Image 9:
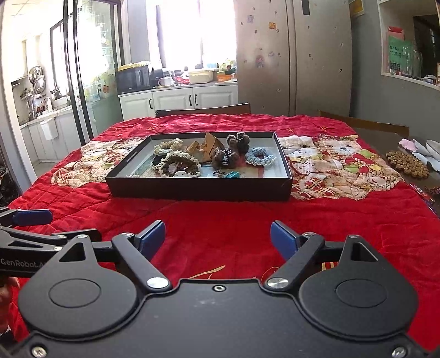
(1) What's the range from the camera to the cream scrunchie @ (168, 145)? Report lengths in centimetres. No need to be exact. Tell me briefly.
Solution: The depth at the cream scrunchie @ (168, 145) is 49 cm.
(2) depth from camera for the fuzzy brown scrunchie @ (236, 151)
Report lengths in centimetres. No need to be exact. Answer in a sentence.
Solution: The picture puts the fuzzy brown scrunchie @ (236, 151) at a depth of 41 cm.
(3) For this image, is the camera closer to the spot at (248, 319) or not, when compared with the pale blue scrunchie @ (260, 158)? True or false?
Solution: true
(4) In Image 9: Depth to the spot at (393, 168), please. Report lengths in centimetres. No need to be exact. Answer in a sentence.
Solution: Along the camera's viewing axis, the spot at (393, 168) is 38 cm out.
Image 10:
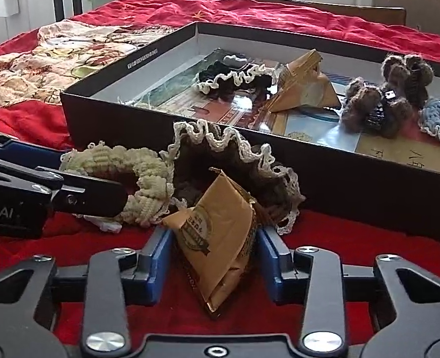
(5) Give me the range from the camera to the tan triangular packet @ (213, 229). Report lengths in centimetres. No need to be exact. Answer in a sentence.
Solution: The distance from the camera to the tan triangular packet @ (213, 229) is 14 cm.
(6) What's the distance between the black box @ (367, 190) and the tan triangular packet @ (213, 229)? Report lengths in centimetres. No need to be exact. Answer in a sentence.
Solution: Measured point to point, the black box @ (367, 190) and the tan triangular packet @ (213, 229) are 9 cm apart.
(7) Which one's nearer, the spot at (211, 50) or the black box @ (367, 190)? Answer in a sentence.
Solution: Comparing how far the spot at (211, 50) and the black box @ (367, 190) are from the camera, the nearer is the black box @ (367, 190).
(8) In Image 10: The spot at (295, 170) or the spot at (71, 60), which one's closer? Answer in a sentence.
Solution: Between the spot at (71, 60) and the spot at (295, 170), the one more in the foreground is the spot at (295, 170).
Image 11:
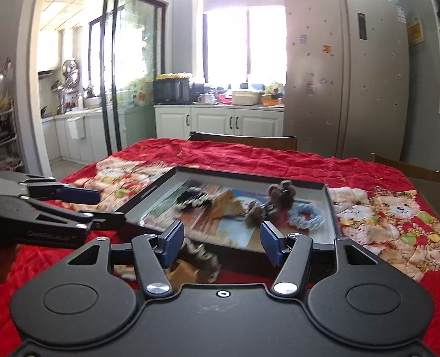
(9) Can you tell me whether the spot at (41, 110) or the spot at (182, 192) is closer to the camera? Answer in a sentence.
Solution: Between the spot at (41, 110) and the spot at (182, 192), the one more in the foreground is the spot at (182, 192).
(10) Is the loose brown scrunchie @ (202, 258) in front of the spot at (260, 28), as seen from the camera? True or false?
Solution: true
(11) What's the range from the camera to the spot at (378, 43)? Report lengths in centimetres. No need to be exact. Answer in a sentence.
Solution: The camera is separated from the spot at (378, 43) by 92 cm.
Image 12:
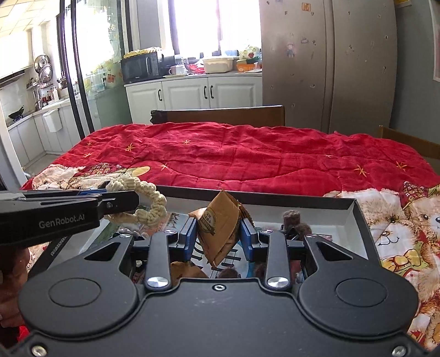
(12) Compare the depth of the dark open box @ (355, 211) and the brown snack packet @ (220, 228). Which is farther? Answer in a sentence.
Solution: Given the dark open box @ (355, 211) and the brown snack packet @ (220, 228), the farther one from the lens is the dark open box.
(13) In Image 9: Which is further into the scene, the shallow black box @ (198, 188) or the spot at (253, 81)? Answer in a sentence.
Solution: Measured from the camera, the farther of the shallow black box @ (198, 188) and the spot at (253, 81) is the spot at (253, 81).
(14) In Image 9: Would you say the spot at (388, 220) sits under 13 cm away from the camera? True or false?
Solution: false
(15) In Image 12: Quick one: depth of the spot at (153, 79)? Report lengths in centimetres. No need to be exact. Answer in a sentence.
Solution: The spot at (153, 79) lies at roughly 170 cm from the camera.
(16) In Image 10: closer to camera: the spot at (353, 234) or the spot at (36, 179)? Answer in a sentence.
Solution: Between the spot at (353, 234) and the spot at (36, 179), the one that comes first in depth is the spot at (36, 179).
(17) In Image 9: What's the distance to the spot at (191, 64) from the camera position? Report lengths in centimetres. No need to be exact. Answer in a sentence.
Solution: The distance between the lens and the spot at (191, 64) is 216 cm.
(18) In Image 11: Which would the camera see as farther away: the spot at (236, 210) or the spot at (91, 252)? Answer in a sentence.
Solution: Looking at the spot at (236, 210) and the spot at (91, 252), the one further back is the spot at (236, 210).
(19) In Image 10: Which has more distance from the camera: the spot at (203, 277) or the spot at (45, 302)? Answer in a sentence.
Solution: Between the spot at (45, 302) and the spot at (203, 277), the more distant from the lens is the spot at (203, 277).
